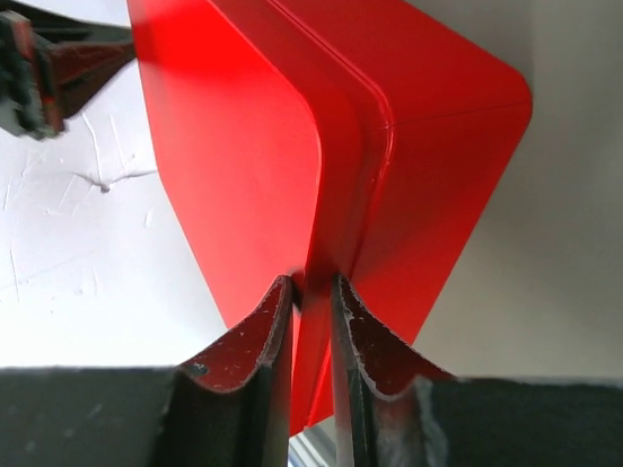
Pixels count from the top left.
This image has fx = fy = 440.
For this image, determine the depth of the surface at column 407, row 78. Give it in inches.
4.7 inches
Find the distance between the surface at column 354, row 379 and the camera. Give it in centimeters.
6.9 centimeters
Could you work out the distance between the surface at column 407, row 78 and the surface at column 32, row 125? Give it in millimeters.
252 millimeters
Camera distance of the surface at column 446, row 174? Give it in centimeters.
13.3 centimeters
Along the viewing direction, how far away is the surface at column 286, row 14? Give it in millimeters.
144 millimeters
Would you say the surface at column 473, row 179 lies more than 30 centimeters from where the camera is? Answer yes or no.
no
